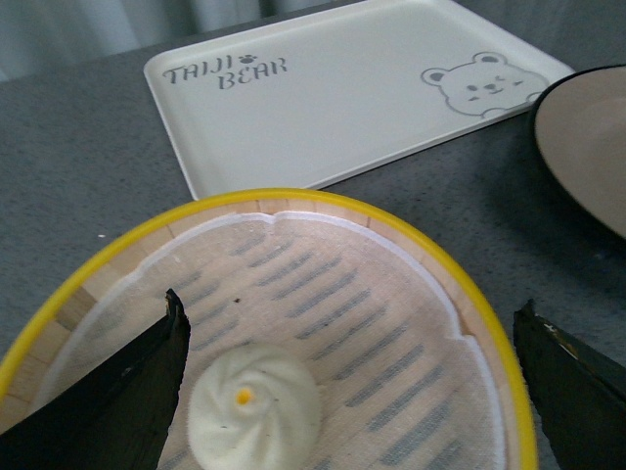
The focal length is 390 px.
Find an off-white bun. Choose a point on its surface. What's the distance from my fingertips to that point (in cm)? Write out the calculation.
Where the fingertips would meet: pixel (346, 323), depth ≈ 10.2 cm
Off-white bun: pixel (255, 408), depth ≈ 15.2 cm
Forward = object depth - fingertip depth = 15.2 - 10.2 = 5.0 cm
Right of the fingertips ≈ -3.1 cm
Down from the fingertips ≈ 4.4 cm
Straight-line distance = √(forward² + right² + down²) = √(5.0² + (-3.1)² + 4.4²) = 7.3 cm
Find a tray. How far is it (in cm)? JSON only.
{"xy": [311, 100], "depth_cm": 38.8}
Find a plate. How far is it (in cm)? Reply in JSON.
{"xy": [579, 126], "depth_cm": 30.2}
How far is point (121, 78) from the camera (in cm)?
44.2
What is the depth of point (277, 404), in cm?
15.5
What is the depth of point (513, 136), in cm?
34.2
